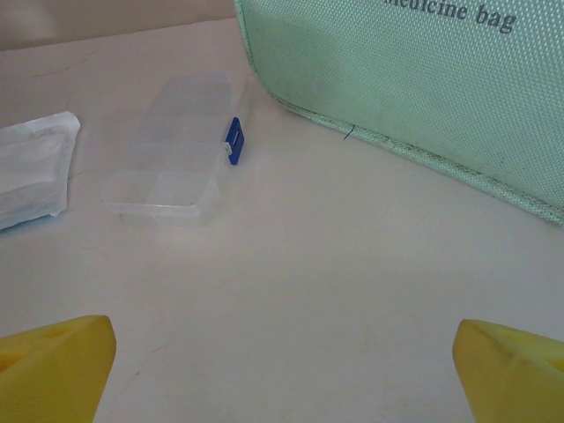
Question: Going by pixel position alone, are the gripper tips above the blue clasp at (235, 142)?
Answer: No

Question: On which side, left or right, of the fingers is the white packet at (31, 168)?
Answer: Left

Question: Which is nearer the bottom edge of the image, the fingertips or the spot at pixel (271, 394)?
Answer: The spot at pixel (271, 394)

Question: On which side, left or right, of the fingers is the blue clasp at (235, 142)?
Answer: Left

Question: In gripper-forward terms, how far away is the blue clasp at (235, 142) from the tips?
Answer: 14.8 centimeters

